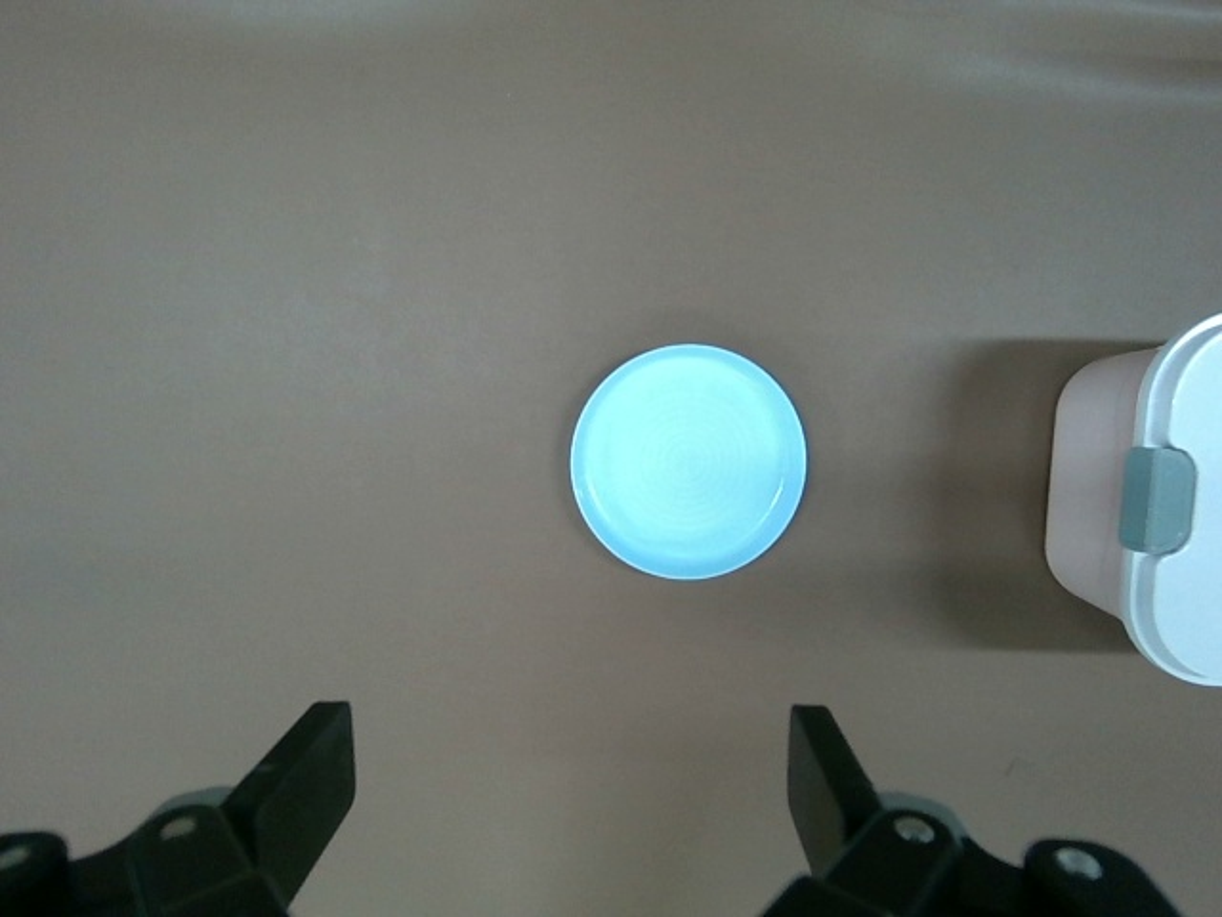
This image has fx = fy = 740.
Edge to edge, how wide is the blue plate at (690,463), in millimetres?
188

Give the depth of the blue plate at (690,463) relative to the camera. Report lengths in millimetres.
599

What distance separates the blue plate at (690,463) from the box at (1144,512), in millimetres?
306

